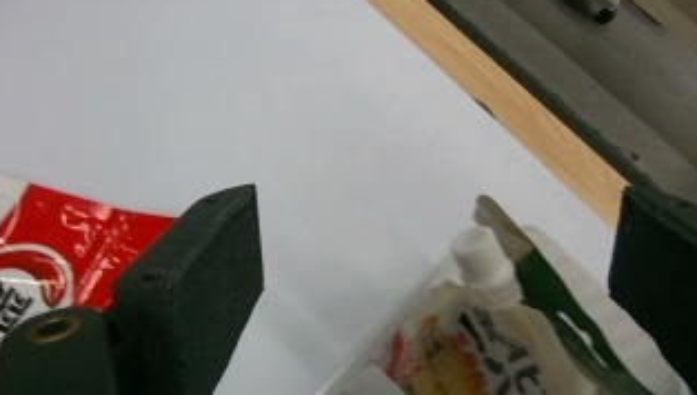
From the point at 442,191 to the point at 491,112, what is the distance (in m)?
0.134

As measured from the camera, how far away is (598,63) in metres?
1.549

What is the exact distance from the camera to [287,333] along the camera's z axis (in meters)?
0.299

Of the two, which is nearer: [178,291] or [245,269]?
[178,291]

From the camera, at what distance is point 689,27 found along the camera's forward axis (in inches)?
44.73

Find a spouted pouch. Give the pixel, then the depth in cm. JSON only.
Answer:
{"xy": [469, 353], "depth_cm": 22.2}

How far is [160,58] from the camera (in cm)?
37.3

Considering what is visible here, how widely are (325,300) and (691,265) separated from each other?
25.8 cm

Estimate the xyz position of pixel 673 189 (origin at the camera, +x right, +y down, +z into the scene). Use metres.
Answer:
(0.971, -0.022, 1.348)

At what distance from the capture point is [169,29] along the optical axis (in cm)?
38.9

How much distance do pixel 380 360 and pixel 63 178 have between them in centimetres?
22.4

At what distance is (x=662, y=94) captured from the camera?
155.6 centimetres

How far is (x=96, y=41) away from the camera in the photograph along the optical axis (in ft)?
1.203

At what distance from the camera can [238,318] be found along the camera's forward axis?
0.291ft

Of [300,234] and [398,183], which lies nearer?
[300,234]

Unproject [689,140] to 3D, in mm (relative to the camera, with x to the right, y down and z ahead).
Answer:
(1119, -185, 1472)

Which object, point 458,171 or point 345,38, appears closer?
point 458,171

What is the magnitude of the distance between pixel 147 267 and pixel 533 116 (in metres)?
0.470
